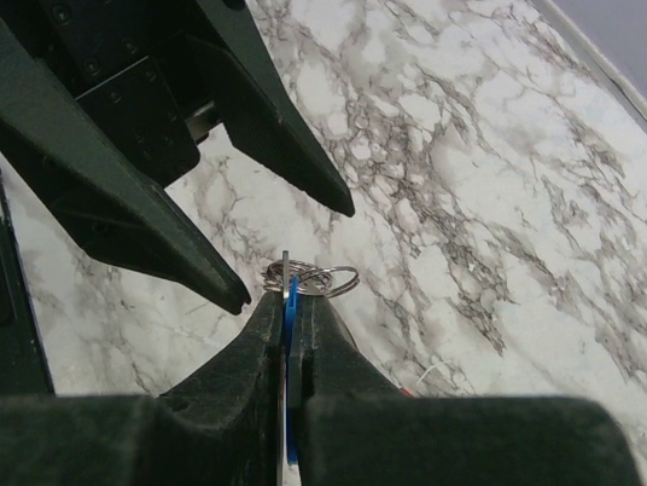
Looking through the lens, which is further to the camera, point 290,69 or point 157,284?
point 290,69

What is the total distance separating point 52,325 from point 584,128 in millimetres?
618

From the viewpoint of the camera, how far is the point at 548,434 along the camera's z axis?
1.31 inches

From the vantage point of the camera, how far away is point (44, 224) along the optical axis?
50.3cm

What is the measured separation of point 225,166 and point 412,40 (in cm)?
30.1

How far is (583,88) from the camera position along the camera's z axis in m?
0.658

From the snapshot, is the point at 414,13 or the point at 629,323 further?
the point at 414,13

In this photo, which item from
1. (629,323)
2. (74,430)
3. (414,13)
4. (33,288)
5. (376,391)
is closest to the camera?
(74,430)

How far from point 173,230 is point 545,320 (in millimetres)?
452

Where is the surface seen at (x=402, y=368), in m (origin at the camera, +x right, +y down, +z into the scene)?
(0.072, 0.113, 0.477)

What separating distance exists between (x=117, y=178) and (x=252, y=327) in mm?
65

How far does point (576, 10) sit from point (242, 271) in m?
0.590

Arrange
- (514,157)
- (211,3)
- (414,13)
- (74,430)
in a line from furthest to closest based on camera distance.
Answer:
(414,13), (514,157), (211,3), (74,430)

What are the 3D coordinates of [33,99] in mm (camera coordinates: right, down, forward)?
(-79, -39, 140)

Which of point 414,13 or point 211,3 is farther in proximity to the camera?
point 414,13

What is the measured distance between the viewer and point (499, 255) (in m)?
0.538

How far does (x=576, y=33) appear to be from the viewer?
706mm

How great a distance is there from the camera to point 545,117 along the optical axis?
629 millimetres

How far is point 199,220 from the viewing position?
0.521 metres

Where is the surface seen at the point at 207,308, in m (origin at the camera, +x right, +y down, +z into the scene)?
(-0.108, 0.060, 0.483)

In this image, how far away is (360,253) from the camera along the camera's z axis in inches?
20.62

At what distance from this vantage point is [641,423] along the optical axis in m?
0.476

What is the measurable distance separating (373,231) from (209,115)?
1.113ft
